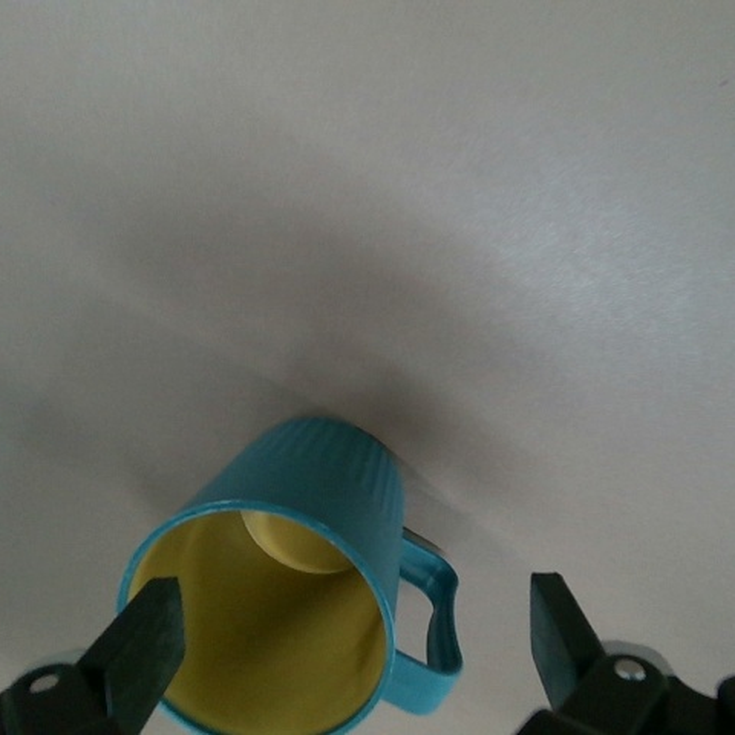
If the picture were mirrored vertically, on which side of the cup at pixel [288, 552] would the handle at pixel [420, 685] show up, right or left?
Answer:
right
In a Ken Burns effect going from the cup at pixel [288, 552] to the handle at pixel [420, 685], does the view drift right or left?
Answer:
right
